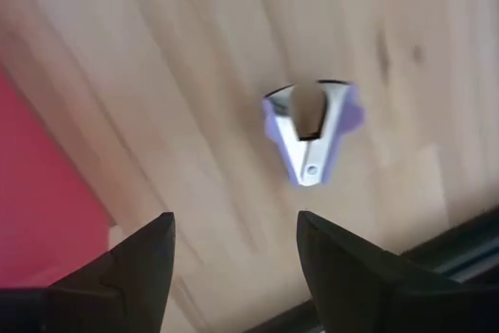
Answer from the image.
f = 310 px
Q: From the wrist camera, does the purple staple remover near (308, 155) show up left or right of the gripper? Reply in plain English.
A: Compared with the jaws, the purple staple remover near (308, 155) is off to the right.
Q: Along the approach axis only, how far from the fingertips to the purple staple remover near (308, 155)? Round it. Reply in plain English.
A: Projected onto the approach axis, the distance from the fingertips to the purple staple remover near (308, 155) comes to 5 cm.
